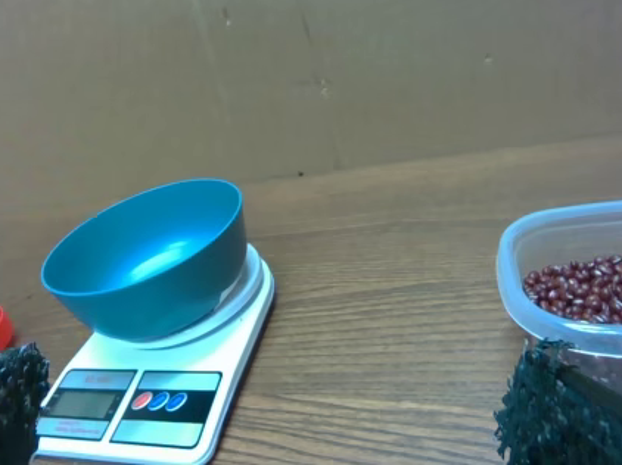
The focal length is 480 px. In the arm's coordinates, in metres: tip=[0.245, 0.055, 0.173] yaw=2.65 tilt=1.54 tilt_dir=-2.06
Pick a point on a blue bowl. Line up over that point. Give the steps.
Blue bowl: at (156, 297)
Going straight down, the gripper lands: below the image
Gap right in the image ≈ -0.116 m
Gap up in the image ≈ 0.192 m
Image right, in the arm's axes = (cos(yaw), sin(yaw)) = (cos(2.65), sin(2.65)) = (-0.882, 0.472)
Image up, in the arm's axes = (-sin(yaw), cos(yaw)) = (-0.472, -0.882)
Move = gap right × image right + gap up × image up = -0.116 × (-0.882, 0.472) + 0.192 × (-0.472, -0.882) = (0.012, -0.224) m
Target = tip + move = (0.245, 0.055) + (0.012, -0.224) = (0.257, -0.169) m
Distance to move = √(0.012² + (-0.224)²) = 0.224 m
Lined up before moving (within 0.02 m)? 0.224 ≥ 0.02, so no
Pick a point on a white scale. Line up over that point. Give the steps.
White scale: at (140, 398)
Going straight down, the gripper lands: below the image
Gap right in the image ≈ -0.149 m
Gap up in the image ≈ 0.171 m
Image right, in the arm's axes = (cos(yaw), sin(yaw)) = (cos(2.65), sin(2.65)) = (-0.882, 0.472)
Image up, in the arm's axes = (-sin(yaw), cos(yaw)) = (-0.472, -0.882)
Move = gap right × image right + gap up × image up = -0.149 × (-0.882, 0.472) + 0.171 × (-0.472, -0.882) = (0.051, -0.221) m
Target = tip + move = (0.245, 0.055) + (0.051, -0.221) = (0.296, -0.166) m
Distance to move = √(0.051² + (-0.221)²) = 0.227 m
Lined up before moving (within 0.02 m)? 0.227 ≥ 0.02, so no
